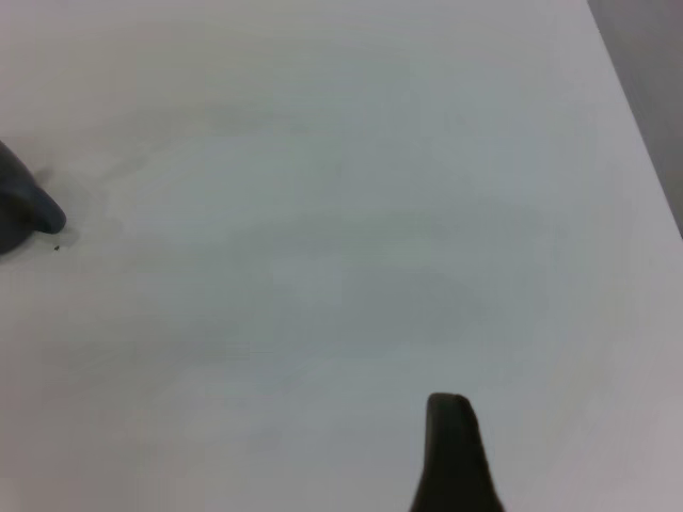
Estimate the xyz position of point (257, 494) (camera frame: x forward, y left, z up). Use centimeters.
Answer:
(45.0, 5.4, -16.1)

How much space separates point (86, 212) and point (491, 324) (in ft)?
1.16

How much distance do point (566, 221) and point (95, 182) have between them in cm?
41.3

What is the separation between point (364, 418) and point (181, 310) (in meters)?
0.17

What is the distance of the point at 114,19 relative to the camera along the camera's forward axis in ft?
2.22

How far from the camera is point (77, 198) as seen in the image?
56.8cm

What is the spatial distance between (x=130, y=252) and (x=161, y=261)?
28mm

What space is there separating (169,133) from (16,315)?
0.683 feet

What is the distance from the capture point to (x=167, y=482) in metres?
0.45

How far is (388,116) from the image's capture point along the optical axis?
2.036ft

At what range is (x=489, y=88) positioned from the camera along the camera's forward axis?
641 mm

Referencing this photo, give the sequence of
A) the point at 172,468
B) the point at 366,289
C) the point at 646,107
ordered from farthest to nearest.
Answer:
the point at 646,107 → the point at 366,289 → the point at 172,468

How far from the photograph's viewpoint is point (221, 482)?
1.488 ft

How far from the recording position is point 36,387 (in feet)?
1.59

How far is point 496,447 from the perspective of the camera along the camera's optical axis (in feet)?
1.54

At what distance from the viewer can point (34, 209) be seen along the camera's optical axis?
1.770ft

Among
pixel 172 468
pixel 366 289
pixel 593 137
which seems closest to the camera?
pixel 172 468

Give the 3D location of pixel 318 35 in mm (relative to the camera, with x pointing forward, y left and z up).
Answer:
(672, 18, 233)

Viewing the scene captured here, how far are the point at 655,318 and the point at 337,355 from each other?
10.05 inches

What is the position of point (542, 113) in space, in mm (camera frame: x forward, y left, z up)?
(626, -198, 142)

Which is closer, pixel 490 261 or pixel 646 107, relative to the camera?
pixel 490 261

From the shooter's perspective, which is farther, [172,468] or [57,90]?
[57,90]

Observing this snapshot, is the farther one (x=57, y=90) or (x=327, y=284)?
(x=57, y=90)
